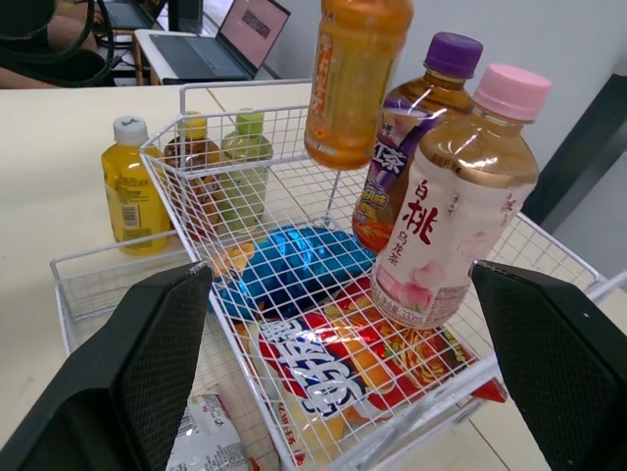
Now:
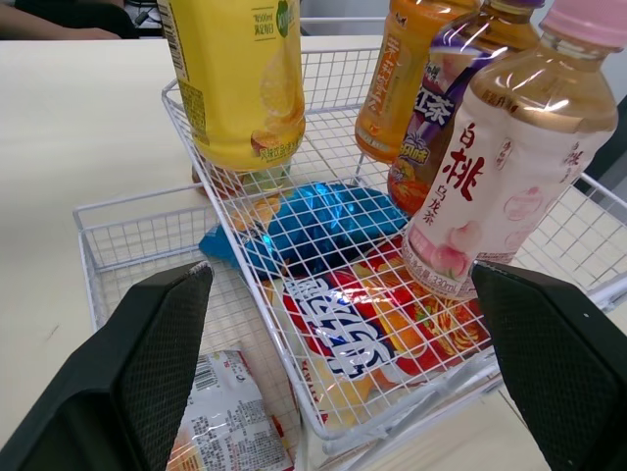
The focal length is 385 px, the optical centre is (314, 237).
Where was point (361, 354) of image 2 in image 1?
[333, 393]
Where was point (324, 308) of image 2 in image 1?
[298, 349]
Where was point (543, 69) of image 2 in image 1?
[476, 135]
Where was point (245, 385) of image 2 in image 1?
[223, 429]
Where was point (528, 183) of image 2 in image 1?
[474, 229]
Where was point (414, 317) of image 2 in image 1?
[382, 355]
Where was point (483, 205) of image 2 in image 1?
[440, 248]
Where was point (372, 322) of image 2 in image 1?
[344, 361]
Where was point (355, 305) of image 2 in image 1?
[326, 346]
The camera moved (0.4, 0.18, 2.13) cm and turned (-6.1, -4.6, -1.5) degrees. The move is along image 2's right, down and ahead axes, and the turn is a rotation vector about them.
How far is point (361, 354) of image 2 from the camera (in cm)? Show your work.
Match in image 1: (333, 393)
Lens distortion: small
Without the rotation = (333, 393) rotated by (6.1, 4.6, 1.5) degrees = (359, 349)
Shift in y = 349 − 354 = -5 px, too small to triangulate
Estimated depth ≈ 27.0 cm
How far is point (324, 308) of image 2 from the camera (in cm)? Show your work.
Match in image 1: (298, 349)
Lens distortion: small
Without the rotation = (298, 349) rotated by (6.1, 4.6, 1.5) degrees = (327, 306)
Shift in x = 327 − 324 = 3 px, too small to triangulate
Estimated depth ≈ 28.5 cm
